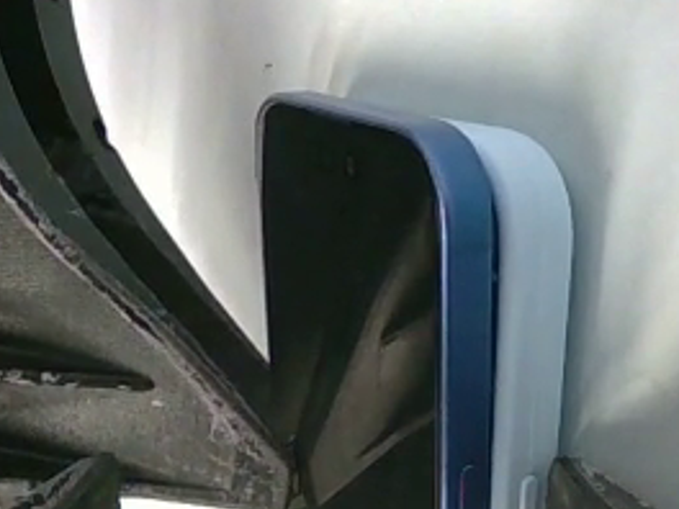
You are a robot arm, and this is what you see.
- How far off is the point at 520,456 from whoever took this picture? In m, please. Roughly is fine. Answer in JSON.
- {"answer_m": 0.14}
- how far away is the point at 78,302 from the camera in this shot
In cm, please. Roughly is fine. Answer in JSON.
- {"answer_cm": 19}
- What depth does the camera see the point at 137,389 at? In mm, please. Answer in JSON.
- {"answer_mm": 191}
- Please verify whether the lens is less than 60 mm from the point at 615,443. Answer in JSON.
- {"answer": false}
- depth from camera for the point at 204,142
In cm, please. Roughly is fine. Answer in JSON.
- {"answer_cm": 26}
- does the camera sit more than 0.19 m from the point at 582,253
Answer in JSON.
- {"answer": false}
